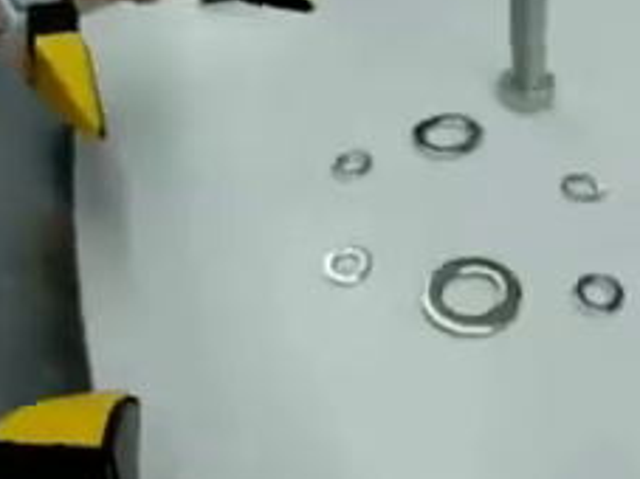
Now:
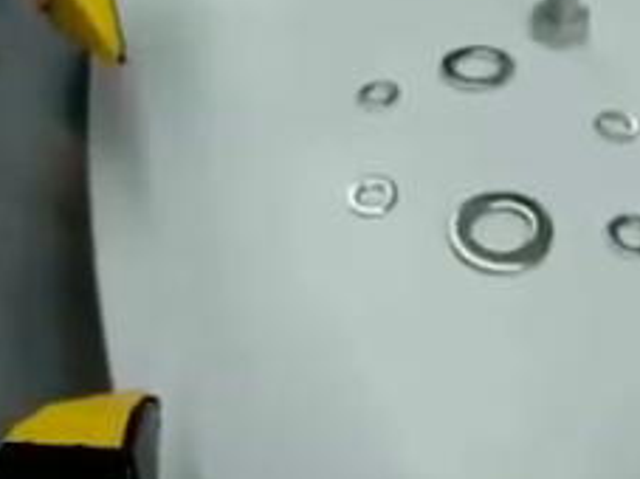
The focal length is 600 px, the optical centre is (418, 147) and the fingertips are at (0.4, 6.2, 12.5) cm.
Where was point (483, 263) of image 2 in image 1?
[455, 327]
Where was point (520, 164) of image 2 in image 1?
[489, 229]
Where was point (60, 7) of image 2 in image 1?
[43, 81]
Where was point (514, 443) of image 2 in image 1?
out of view
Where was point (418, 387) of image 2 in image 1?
[394, 448]
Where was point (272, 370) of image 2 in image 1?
[256, 434]
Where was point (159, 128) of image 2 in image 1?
[141, 198]
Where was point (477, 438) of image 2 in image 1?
out of view
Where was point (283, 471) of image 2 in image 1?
out of view
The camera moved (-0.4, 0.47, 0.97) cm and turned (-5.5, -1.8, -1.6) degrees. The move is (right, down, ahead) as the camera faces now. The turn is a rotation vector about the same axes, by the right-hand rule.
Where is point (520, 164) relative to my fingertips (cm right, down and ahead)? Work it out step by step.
In image 1: (489, 229)
Lens distortion: small
Corrected for the turn = (489, 229) rotated by (5.5, 1.8, 1.6) degrees = (506, 173)
Shift in x = 506 − 520 = -14 px
Pixels from centre = 506 − 418 = 88 px
Depth = (focal length × move right − pixels from centre × move ahead) ÷ shift = (600 × (-0.4) − 88 × 0.97) ÷ (-14) = (-240 − 85.36) ÷ (-14) = -325.36 ÷ (-14) = 23.2 cm
Right of the camera = (x − centre x) × depth ÷ focal length = (520 − 418) × 23.2 ÷ 600 = 3.9 cm
Down from the camera = (y − centre y) × depth ÷ focal length = (164 − 147) × 23.2 ÷ 600 = 0.7 cm
From the fingertips = (right, down, depth) − fingertips = (3.9, 0.7, 23.2) − (0.4, 6.2, 12.5) = (3.5, -5.5, 10.7) cm
If I closed now, would that point be between the fingertips? no
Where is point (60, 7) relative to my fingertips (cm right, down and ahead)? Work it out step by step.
In image 1: (43, 81)
Lens distortion: too large to triangulate
Estimated depth ≈ 20.3 cm
Right of the camera ≈ -14.2 cm
Down from the camera ≈ -5.6 cm
From the fingertips = (right, down, depth) − fingertips = (-14.2, -5.6, 20.3) − (0.4, 6.2, 12.5) = (-14.6, -11.8, 7.8) cm
If I closed now, would that point be between the fingertips? no
